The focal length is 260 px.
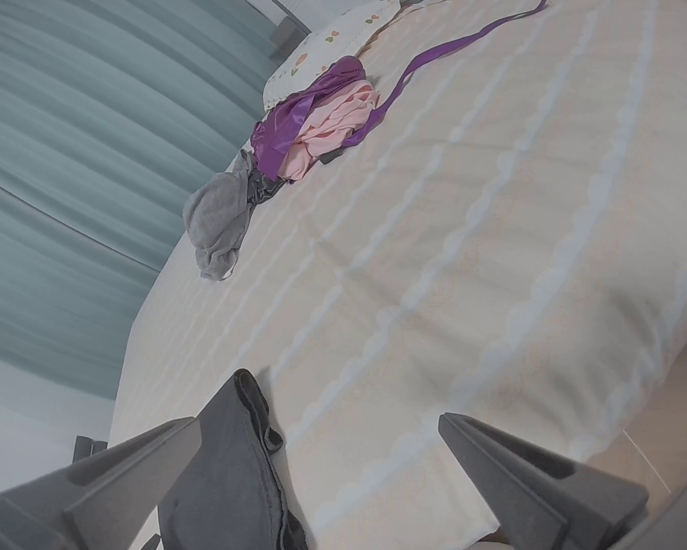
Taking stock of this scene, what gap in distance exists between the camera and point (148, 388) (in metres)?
0.564

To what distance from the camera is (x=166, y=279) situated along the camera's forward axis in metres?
1.026

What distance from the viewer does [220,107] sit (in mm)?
1276

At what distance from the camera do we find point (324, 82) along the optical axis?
1.288ft

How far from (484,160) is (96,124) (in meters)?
1.816

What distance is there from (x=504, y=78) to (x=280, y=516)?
1.600 ft

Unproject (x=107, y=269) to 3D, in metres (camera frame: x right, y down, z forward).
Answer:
(-1.580, -0.061, 1.357)

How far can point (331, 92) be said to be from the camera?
0.395 metres

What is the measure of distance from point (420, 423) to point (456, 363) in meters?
0.045

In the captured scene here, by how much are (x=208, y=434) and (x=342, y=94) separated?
20.72 inches

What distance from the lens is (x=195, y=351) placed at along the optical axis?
17.26 inches

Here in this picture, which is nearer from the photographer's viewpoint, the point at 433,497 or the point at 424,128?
the point at 433,497

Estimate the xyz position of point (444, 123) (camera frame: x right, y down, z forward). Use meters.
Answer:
(0.116, -0.170, 0.268)

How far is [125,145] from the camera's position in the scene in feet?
3.630

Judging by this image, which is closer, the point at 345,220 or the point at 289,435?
the point at 289,435

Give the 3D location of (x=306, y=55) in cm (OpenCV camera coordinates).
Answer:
(-9.1, -64.2, 63.4)

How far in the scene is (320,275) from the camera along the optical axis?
29.2 cm

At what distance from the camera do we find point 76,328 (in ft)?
4.527

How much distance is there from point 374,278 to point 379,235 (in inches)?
1.85

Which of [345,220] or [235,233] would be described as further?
[235,233]

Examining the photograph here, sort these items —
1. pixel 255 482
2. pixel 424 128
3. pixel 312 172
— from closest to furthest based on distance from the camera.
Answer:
pixel 255 482 → pixel 424 128 → pixel 312 172

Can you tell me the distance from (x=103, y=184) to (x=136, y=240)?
16.36 inches

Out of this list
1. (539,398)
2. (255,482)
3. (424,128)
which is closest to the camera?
(539,398)
